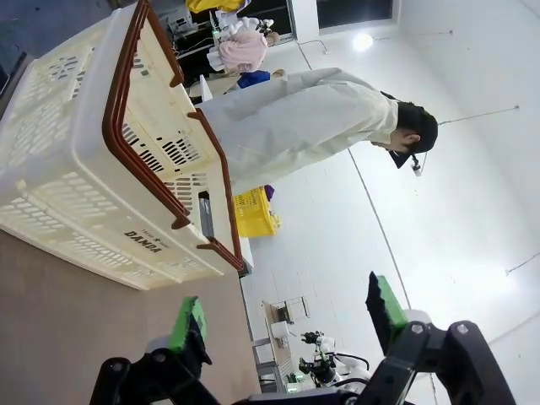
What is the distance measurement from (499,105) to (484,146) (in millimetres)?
907

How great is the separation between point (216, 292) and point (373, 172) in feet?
14.98

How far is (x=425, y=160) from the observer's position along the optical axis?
484.3 centimetres

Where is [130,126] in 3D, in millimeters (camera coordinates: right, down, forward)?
(-248, -145, 488)

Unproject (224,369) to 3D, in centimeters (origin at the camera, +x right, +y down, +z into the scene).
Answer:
(-13.8, 47.7, 81.4)

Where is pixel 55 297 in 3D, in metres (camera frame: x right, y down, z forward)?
(-0.274, 0.114, 0.309)

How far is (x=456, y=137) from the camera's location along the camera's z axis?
190.68 inches

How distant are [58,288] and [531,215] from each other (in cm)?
589.3

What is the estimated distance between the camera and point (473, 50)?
404.5 cm

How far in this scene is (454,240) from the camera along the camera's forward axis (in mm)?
4303

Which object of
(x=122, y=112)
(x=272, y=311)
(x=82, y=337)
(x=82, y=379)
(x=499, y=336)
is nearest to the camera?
(x=122, y=112)

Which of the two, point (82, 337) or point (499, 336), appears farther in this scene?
point (499, 336)

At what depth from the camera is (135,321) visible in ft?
1.56

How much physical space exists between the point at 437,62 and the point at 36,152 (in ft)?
22.10

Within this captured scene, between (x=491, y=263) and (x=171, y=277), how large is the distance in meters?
5.21

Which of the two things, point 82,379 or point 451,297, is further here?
point 451,297

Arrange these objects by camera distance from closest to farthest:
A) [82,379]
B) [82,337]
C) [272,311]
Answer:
[82,379]
[82,337]
[272,311]

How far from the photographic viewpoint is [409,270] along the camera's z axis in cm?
432.0

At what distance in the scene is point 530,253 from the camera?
12.486ft

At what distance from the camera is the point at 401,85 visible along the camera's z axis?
17.353 ft

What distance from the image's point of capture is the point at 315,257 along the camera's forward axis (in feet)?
15.45

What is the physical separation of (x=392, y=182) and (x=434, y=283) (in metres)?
1.80

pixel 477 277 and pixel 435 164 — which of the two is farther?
pixel 435 164
